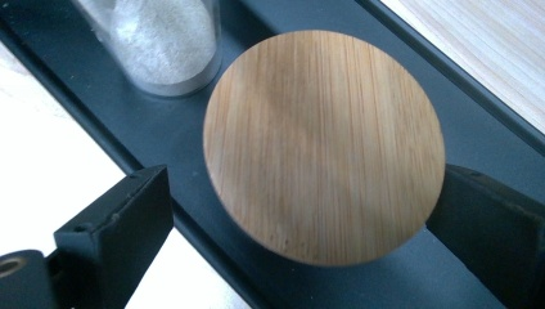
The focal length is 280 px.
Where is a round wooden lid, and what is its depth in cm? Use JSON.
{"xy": [324, 147], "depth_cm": 7.5}
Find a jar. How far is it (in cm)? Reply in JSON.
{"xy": [157, 35], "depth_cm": 11.2}
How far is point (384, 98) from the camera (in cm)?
8.2
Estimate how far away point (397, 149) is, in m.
0.078
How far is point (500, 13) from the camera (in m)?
0.232
